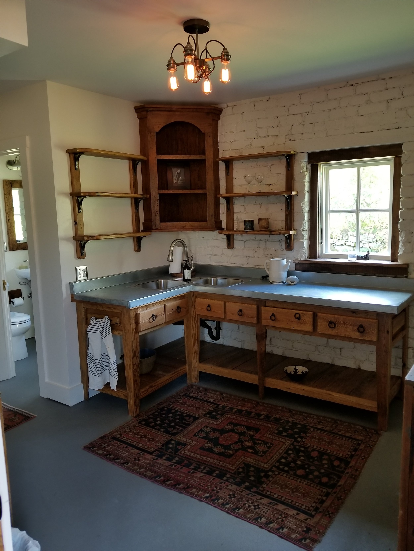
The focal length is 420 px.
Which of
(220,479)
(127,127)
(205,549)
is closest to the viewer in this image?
(205,549)

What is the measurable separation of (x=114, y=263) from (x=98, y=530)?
7.06 feet

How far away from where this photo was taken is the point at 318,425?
286 cm

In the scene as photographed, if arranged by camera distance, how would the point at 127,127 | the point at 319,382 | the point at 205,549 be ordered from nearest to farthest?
the point at 205,549 < the point at 319,382 < the point at 127,127

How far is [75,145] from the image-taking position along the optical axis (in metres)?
3.27

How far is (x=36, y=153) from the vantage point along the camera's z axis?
3182mm

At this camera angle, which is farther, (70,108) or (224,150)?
(224,150)

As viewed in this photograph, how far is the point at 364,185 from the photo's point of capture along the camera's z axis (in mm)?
3367

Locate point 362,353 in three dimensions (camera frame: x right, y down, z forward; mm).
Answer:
(1269, 633, 3426)

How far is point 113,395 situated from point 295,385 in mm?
1370

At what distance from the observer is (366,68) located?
2947 mm

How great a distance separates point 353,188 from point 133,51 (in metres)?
1.97

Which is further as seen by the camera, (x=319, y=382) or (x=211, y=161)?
(x=211, y=161)

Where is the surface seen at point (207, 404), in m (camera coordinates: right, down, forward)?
(0.00, 0.99, 3.23)

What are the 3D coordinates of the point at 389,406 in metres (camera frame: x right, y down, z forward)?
(1.28, 0.93, 2.96)

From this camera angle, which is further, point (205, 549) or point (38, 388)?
point (38, 388)

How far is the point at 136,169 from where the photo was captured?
3.82 metres

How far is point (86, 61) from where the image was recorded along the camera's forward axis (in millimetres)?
2684

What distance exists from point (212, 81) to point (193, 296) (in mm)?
1680

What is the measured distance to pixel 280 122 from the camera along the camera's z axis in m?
3.58

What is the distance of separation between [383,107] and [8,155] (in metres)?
3.83

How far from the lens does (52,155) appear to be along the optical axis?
3102 millimetres

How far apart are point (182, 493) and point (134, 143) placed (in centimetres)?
289
